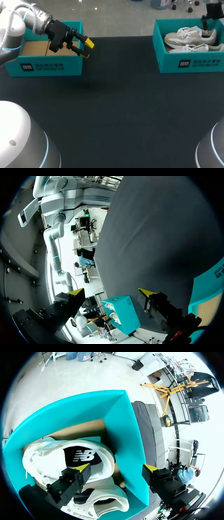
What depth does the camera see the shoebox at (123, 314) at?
40 centimetres

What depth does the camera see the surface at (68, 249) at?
340 centimetres

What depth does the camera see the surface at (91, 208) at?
353 centimetres

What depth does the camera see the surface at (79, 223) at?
356 centimetres

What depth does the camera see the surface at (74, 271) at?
308 centimetres

